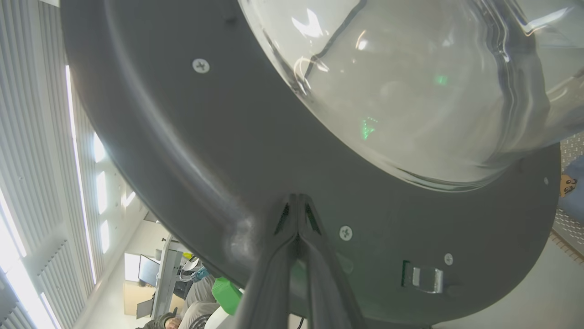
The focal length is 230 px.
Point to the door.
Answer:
[219,151]

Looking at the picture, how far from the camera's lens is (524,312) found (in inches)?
15.76

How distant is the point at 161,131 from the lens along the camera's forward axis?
4.38 inches

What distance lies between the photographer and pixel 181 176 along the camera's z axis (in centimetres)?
11.0

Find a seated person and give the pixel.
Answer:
(170, 319)
